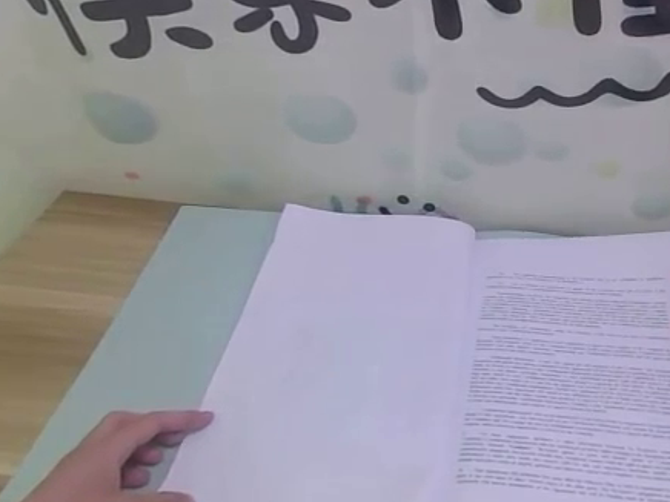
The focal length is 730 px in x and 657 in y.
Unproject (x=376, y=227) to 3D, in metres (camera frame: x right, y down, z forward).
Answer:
(0.039, -0.024, 0.697)

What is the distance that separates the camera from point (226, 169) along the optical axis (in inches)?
28.42

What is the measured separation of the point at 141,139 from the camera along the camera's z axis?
70.2cm

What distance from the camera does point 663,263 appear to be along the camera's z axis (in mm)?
604

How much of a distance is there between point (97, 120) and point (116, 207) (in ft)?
0.47

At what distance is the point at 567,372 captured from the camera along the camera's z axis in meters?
0.56

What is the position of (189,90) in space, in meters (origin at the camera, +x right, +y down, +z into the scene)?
(-0.122, -0.150, 0.639)

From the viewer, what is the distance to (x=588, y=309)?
0.60m

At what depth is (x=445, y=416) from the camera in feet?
1.82

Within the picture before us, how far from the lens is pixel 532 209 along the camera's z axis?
657 millimetres

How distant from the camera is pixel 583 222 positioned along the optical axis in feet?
2.14

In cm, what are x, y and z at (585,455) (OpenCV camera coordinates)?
(17.4, 15.8, 51.5)

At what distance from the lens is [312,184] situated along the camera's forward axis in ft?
2.35
